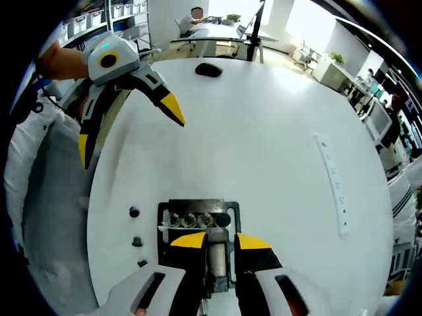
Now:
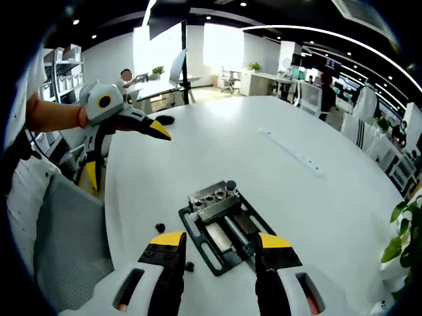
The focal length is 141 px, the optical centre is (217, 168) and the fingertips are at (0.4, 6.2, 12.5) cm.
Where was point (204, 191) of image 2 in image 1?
[190, 205]
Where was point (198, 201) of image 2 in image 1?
[175, 216]
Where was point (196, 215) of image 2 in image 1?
[165, 230]
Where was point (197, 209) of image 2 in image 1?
[167, 224]
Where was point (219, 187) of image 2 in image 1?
[211, 208]
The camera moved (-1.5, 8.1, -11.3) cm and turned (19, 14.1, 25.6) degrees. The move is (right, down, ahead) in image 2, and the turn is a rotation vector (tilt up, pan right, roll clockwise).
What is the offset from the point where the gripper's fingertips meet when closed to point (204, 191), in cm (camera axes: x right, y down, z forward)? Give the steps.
Same point in image 1: (190, 205)
Lens distortion: small
With the camera's turn undone = (190, 205) rotated by (-19, -14.1, -25.6) degrees = (180, 286)
Shift in y = 286 - 191 = 95 px
Pixels from centre = 286 - 168 = 118 px
Depth = (focal length * move down - pixels from centre * move ahead) / shift = (141 * 8.1 - 118 * (-11.3)) / 95 = (1142.1 - (-1333.4)) / 95 = 2475.5 / 95 = 26.1 cm
Right of the camera ≈ -2.6 cm
Down from the camera ≈ 4.3 cm
From the fingertips = (right, down, depth) - fingertips = (-2.6, 4.3, 26.1) - (0.4, 6.2, 12.5) = (-3.0, -1.9, 13.6) cm
Between the fingers? no
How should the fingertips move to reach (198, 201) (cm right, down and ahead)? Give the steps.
Same point in image 1: (175, 216)
Lens distortion: small
With the camera's turn undone = (175, 216) rotated by (-19, -14.1, -25.6) degrees = (167, 314)
Shift in y = 314 - 201 = 113 px
Pixels from centre = 314 - 168 = 146 px
Depth = (focal length * move down - pixels from centre * move ahead) / shift = (141 * 8.1 - 146 * (-11.3)) / 113 = (1142.1 - (-1649.8)) / 113 = 2791.9 / 113 = 24.7 cm
Right of the camera = (x - centre x) * depth / focal length = (198 - 217) * 24.7 / 141 = -3.3 cm
Down from the camera = (y - centre y) * depth / focal length = (201 - 168) * 24.7 / 141 = 5.8 cm
From the fingertips = (right, down, depth) - fingertips = (-3.3, 5.8, 24.7) - (0.4, 6.2, 12.5) = (-3.7, -0.4, 12.2) cm
Between the fingers? no
